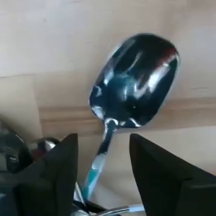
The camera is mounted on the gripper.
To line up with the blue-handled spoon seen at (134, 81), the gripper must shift right.
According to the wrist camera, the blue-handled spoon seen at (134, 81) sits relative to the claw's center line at 3.5 centimeters up.
